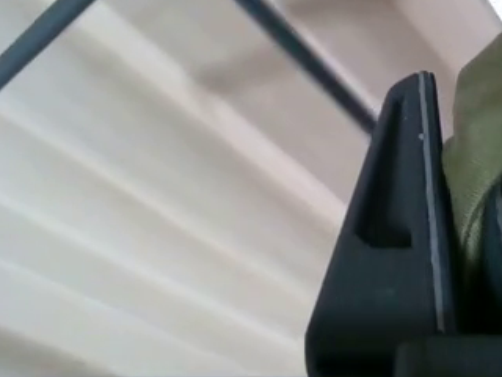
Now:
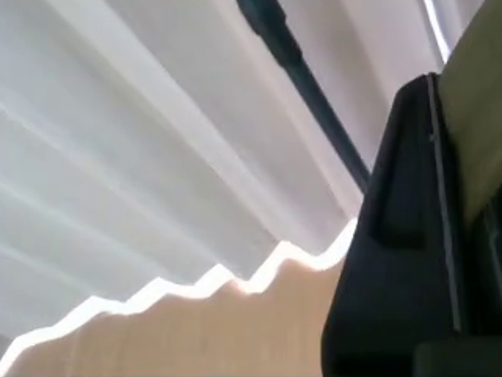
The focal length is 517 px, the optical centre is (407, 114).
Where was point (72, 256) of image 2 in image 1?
[279, 355]
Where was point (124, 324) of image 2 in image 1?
out of view
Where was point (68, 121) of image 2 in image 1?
[263, 244]
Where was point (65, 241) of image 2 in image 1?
[272, 342]
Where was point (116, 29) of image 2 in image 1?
[290, 166]
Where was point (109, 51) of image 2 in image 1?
[286, 183]
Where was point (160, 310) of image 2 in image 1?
out of view
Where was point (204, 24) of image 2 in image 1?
[358, 148]
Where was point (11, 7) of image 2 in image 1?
[213, 163]
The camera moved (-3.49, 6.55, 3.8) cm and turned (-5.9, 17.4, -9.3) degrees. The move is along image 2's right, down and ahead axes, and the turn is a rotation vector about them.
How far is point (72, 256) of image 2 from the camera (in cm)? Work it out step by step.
Match in image 1: (279, 355)
Lens distortion: too large to triangulate
Depth by eye ≈ 102.6 cm
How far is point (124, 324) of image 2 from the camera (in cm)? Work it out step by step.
Match in image 1: out of view, so can't triangulate
Depth by eye ≈ 122.9 cm
